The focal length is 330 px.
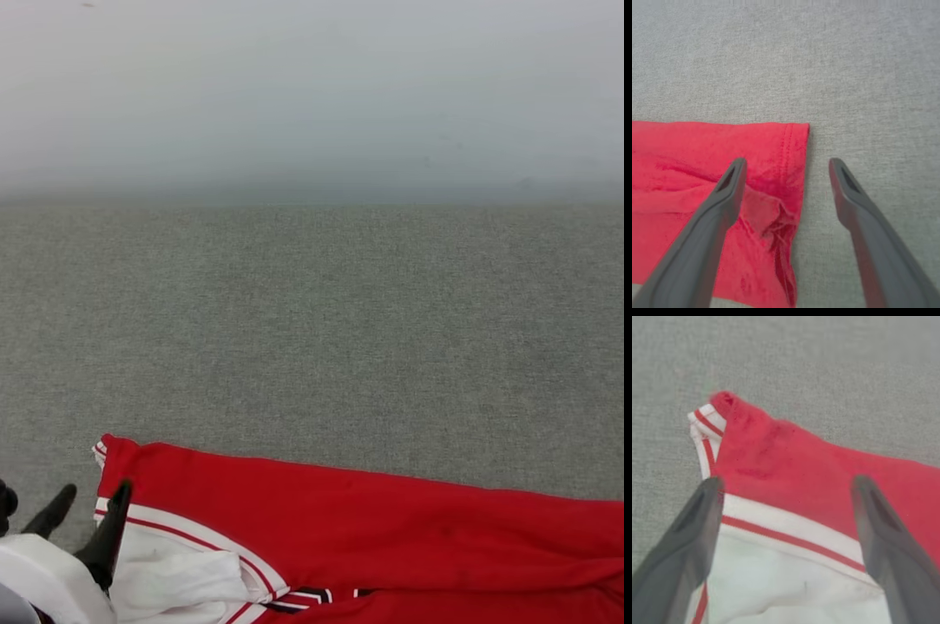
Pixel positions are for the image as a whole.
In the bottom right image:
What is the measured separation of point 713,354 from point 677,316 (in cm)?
4.6

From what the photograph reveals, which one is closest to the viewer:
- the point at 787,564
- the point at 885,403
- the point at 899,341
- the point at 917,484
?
the point at 787,564

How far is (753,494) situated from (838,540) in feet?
0.168

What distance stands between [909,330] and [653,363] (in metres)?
0.246

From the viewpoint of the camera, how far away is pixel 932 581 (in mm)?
67

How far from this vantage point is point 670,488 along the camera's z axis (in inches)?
6.86

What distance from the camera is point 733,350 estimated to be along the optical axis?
0.786 feet

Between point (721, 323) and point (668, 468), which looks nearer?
point (668, 468)

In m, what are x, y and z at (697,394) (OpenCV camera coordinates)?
(-0.056, -0.048, 0.210)

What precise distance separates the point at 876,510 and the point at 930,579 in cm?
2.4

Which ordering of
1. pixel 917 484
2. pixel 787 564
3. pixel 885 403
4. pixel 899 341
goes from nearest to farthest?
pixel 787 564 < pixel 917 484 < pixel 885 403 < pixel 899 341

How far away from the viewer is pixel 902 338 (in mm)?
309

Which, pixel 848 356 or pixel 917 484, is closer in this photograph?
pixel 917 484

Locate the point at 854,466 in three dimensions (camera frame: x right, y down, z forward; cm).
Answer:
(4.3, -0.3, 20.6)

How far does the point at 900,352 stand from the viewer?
0.294 metres

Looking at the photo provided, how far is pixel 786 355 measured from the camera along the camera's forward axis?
25.1cm

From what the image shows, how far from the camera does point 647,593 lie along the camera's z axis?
0.066m

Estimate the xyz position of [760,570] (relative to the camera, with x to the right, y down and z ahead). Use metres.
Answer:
(-0.012, 0.049, 0.161)

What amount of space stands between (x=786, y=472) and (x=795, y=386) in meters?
0.080

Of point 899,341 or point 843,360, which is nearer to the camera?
point 843,360

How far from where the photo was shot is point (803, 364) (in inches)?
9.83

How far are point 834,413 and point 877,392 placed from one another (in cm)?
5.0

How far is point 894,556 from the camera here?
75 mm
